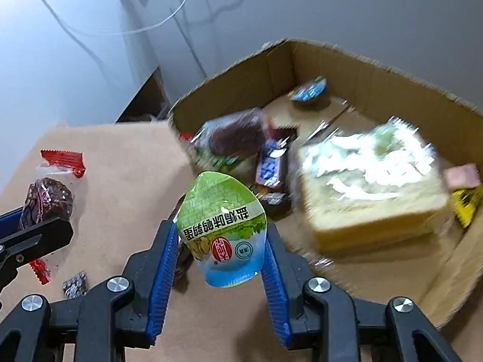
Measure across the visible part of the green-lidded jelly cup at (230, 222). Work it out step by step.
Physical span ≈ 3.4 cm
Opposite edges: (188, 248), (261, 205)
Apparent span = √((261 - 188)² + (248 - 205)²) = 85 px
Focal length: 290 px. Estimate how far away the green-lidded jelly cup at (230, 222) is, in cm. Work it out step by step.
Distance from the camera = focal length · physical span / apparent span = 290 · 3.4 / 85 = 11.6 cm
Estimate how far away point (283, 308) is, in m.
0.074
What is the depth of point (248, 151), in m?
0.226
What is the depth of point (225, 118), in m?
0.232
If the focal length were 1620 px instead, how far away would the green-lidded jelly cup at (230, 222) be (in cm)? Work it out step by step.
Distance from the camera = focal length · physical span / apparent span = 1620 · 3.4 / 85 = 64.8 cm
